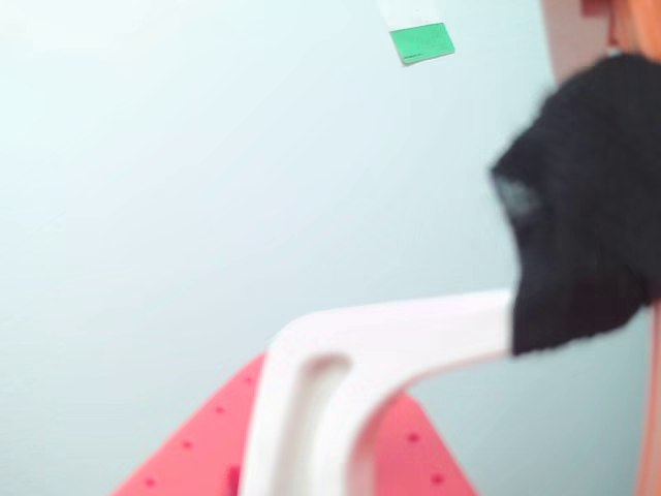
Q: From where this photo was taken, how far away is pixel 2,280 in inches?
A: 16.8
